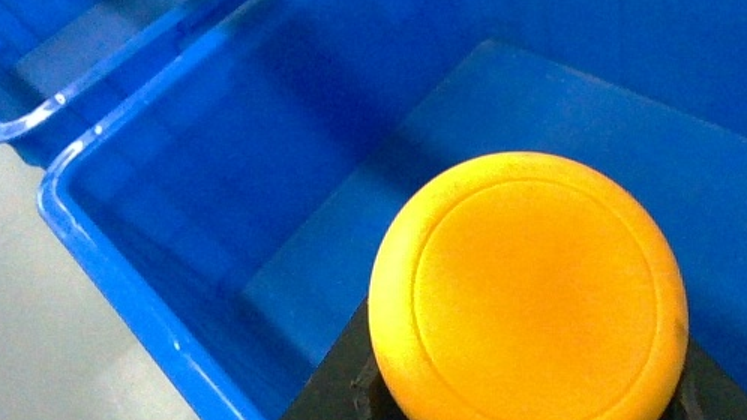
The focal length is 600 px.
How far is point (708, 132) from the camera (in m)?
0.40
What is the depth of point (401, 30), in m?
0.43
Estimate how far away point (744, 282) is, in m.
0.34
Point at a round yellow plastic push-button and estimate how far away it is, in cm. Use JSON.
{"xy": [530, 311], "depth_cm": 6.9}
